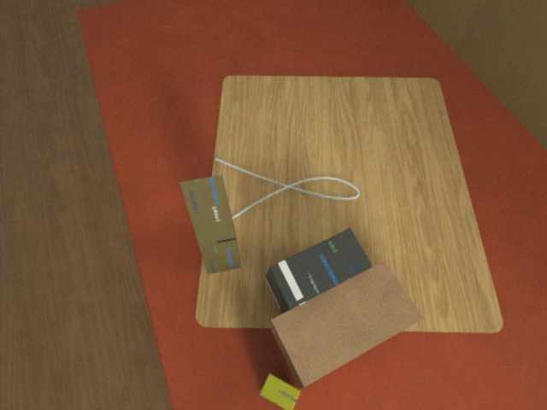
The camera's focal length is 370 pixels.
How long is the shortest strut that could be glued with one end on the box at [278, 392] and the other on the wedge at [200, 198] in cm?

12.8

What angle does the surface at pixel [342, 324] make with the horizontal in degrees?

0

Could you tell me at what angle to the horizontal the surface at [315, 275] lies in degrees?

11

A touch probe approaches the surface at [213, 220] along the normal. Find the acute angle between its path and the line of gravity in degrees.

69

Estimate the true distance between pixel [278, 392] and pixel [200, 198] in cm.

19.5

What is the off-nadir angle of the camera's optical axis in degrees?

28

